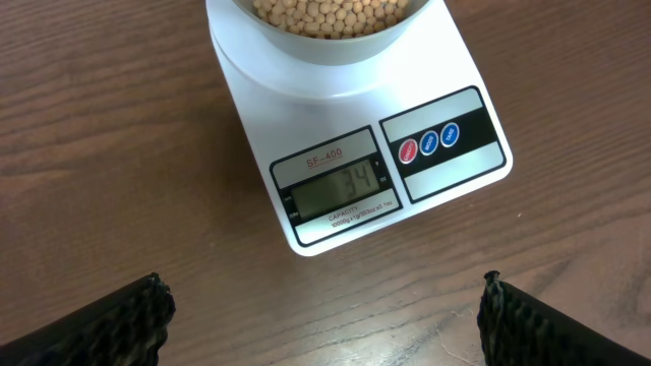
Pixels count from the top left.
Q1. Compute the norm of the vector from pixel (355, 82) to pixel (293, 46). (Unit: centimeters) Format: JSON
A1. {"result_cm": 4.6}

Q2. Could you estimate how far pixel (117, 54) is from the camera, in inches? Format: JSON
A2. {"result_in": 9.0}

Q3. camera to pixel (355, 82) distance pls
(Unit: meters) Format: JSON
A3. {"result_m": 0.200}

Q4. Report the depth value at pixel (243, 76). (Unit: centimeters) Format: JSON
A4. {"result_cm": 20.0}

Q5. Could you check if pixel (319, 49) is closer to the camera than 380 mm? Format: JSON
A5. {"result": true}

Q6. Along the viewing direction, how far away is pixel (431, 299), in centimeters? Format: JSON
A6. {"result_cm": 21.2}

